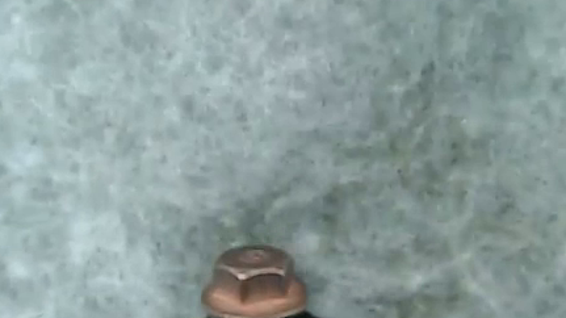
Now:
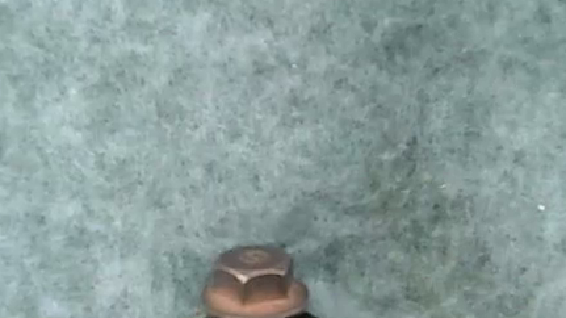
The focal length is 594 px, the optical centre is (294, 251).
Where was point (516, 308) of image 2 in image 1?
[541, 261]
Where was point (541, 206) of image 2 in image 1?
out of view
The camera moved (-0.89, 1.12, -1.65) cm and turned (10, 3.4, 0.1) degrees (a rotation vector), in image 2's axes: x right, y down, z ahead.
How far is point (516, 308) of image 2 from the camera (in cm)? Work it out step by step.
Same point in image 1: (541, 261)
Lens distortion: small
With the camera's turn undone = (541, 261) rotated by (-10, -3.4, -0.1) degrees = (505, 364)
Shift in y = 364 - 308 = 56 px
Pixels from centre = 364 - 251 = 113 px
Depth = (focal length * move down - pixels from centre * move ahead) / shift = (594 * 1.12 - 113 * (-1.65)) / 56 = (665.28 - (-186.45)) / 56 = 851.73 / 56 = 15.2 cm
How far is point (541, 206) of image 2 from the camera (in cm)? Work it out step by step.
Same point in image 1: out of view, so can't triangulate
Depth ~ 15.5 cm
